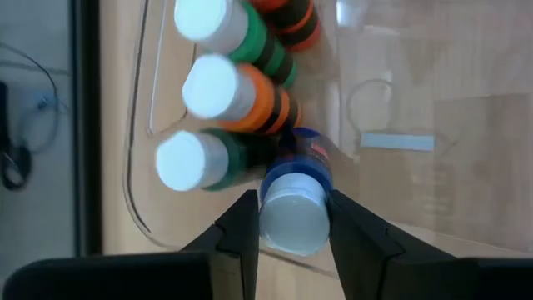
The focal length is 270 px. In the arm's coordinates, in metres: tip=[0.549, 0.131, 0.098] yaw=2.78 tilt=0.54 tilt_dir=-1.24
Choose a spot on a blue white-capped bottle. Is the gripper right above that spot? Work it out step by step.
Blue white-capped bottle: at (293, 196)
Spot straight below the gripper: (293, 199)
Error right in the picture ≈ 0.006 m
Error up in the picture ≈ 0.003 m
Picture right, in the arm's axes = (cos(yaw), sin(yaw)) = (cos(2.78), sin(2.78)) = (-0.935, 0.354)
Picture up, in the arm's axes = (-sin(yaw), cos(yaw)) = (-0.354, -0.935)
Move = error right · picture right + error up · picture up = 0.006 · (-0.935, 0.354) + 0.003 · (-0.354, -0.935) = (-0.007, -0.001) m
New position = tip + move = (0.549, 0.131) + (-0.007, -0.001) = (0.542, 0.130) m
Length of the move = √((-0.007)² + (-0.001)²) = 0.007 m
Lined up (within 0.02 m)? 0.007 < 0.02, so yes
